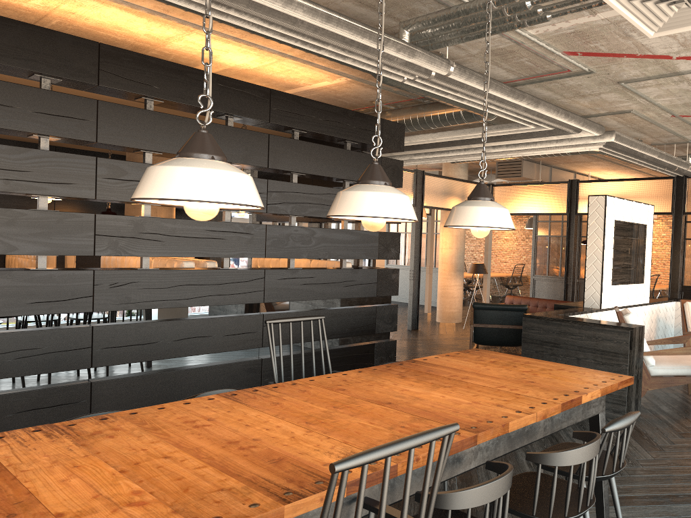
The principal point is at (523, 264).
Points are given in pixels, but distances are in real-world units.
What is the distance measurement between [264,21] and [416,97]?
2959 millimetres

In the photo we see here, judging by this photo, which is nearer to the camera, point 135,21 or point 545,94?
point 135,21

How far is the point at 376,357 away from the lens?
5856mm

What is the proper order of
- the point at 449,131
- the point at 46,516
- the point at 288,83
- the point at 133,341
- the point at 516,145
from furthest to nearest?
the point at 516,145, the point at 449,131, the point at 288,83, the point at 133,341, the point at 46,516

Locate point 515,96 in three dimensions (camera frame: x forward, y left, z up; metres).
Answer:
(4.67, 0.07, 1.40)

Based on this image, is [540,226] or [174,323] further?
[540,226]

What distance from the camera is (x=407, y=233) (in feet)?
46.5

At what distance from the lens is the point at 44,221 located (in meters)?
3.61

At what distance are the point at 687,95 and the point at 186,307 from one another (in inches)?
195

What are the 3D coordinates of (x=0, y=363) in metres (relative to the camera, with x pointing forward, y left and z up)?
(3.48, 3.24, -0.61)

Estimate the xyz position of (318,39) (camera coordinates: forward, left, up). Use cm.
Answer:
(346, 127, 139)

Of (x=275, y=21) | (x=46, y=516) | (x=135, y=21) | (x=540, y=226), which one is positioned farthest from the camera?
(x=540, y=226)

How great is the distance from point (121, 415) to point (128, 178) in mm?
2598

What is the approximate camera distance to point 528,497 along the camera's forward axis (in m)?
2.26

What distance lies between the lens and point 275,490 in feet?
4.92

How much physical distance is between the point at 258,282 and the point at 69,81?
189cm

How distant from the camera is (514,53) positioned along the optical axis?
4708 millimetres

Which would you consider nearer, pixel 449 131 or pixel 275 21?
pixel 275 21

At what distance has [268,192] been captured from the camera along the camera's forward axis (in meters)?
4.81

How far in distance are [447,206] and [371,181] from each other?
8.12m

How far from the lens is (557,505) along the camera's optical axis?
2.19 meters

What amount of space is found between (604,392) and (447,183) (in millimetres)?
7919

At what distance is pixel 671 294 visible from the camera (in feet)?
29.5
